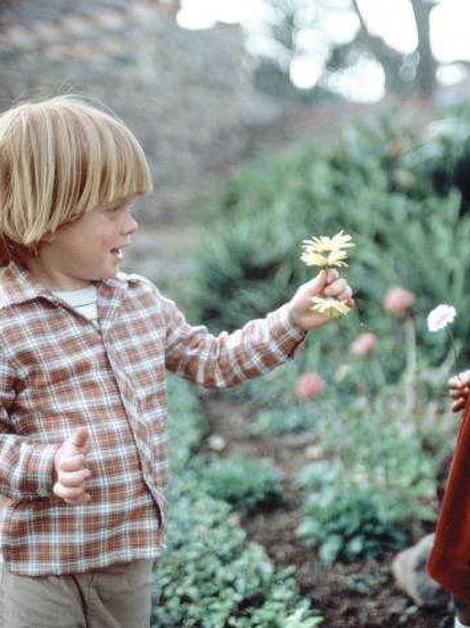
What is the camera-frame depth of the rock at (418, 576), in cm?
263.3
